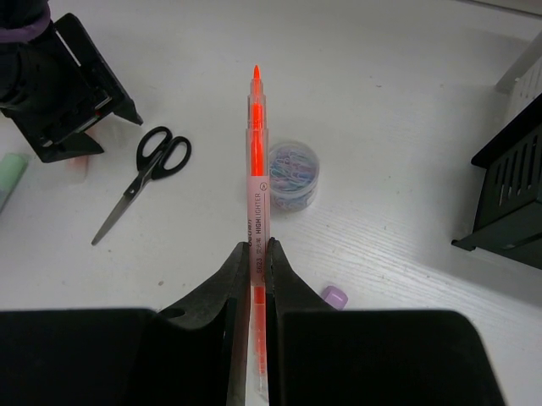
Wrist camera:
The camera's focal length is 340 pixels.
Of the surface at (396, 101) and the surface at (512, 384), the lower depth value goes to the surface at (512, 384).
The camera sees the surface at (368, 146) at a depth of 385 mm.
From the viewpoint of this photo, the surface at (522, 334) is 309 mm away.
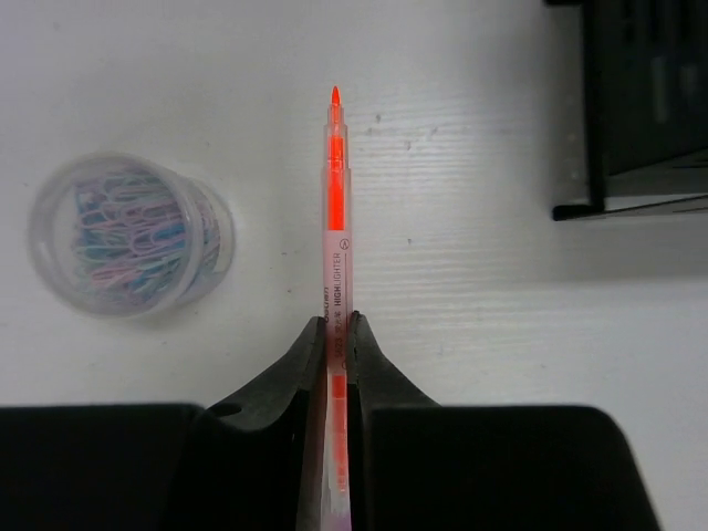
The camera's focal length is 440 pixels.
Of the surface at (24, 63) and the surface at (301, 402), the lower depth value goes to the surface at (301, 402).
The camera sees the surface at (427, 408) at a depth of 34 mm.
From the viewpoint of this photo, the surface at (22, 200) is 201 mm away.
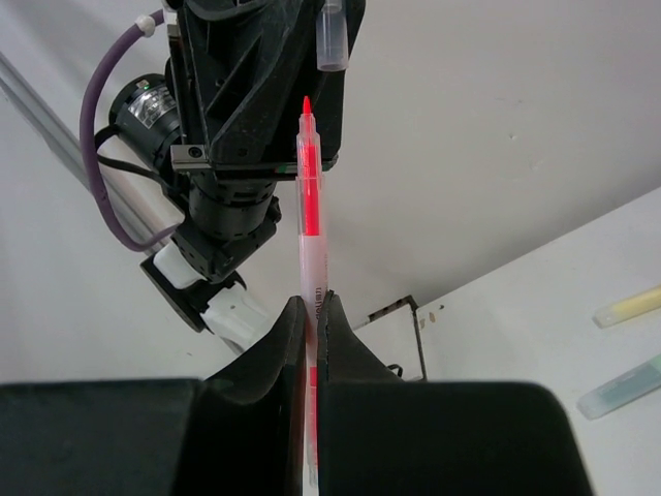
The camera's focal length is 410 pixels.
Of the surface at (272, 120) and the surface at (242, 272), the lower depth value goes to the surface at (272, 120).
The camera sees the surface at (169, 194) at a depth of 311 mm.
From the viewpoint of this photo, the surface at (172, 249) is 469 mm away.
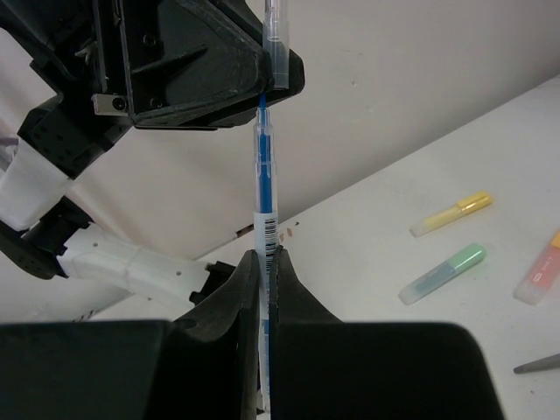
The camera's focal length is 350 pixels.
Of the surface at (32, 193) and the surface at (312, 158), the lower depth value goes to the surface at (32, 193).
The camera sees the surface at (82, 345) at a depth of 33 mm.
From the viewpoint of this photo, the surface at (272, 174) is 136 mm away.
